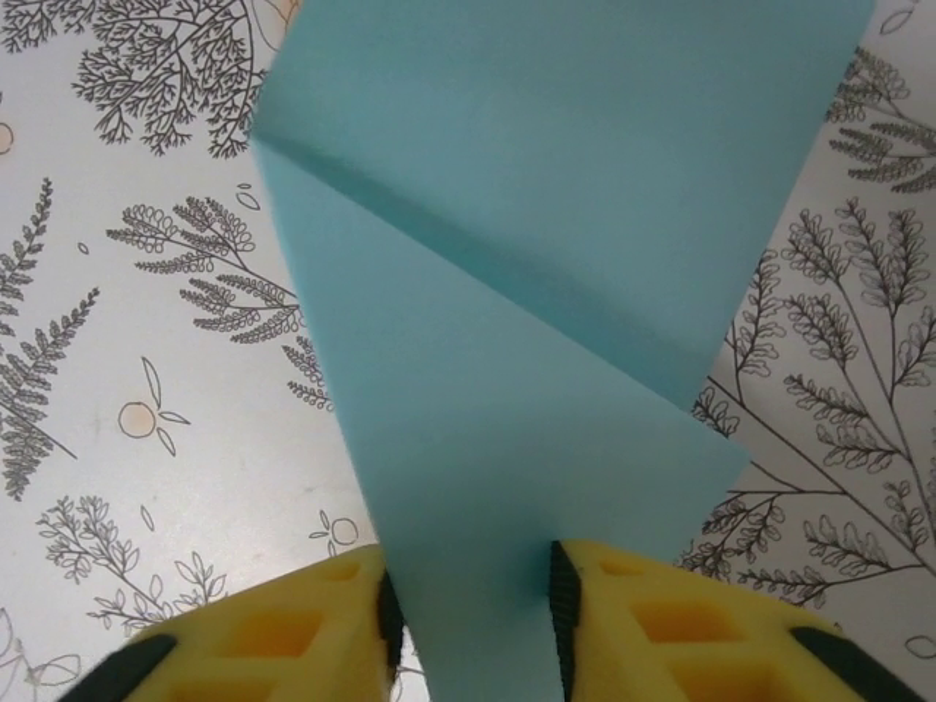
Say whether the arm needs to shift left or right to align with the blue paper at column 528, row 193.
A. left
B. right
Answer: B
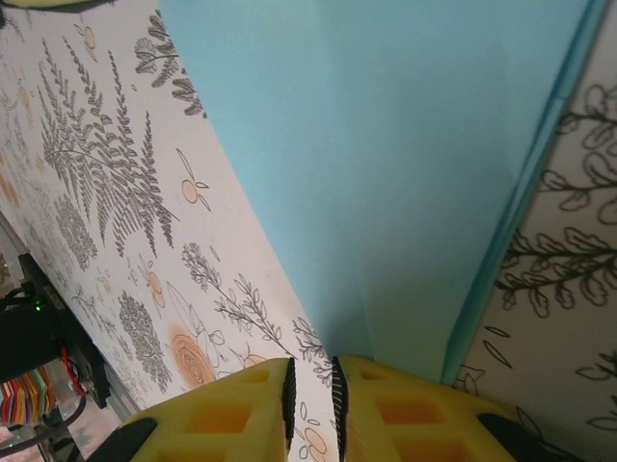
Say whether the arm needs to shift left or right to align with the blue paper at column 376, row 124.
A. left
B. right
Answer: B
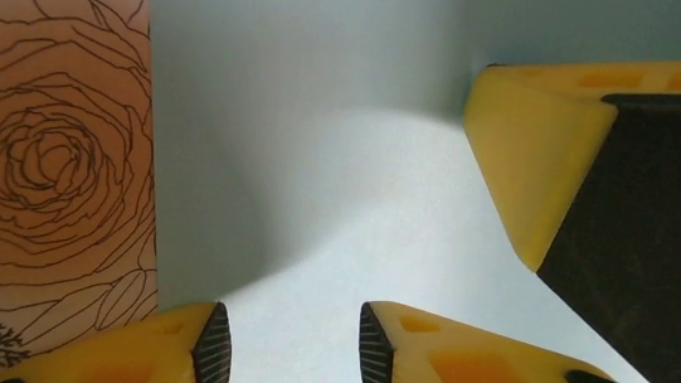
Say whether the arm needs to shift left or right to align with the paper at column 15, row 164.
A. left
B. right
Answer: A
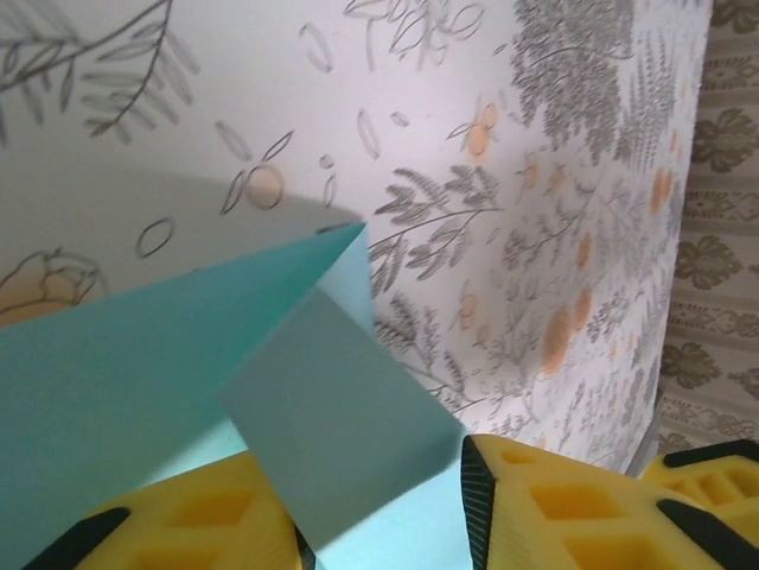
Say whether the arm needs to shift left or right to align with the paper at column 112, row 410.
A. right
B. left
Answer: B
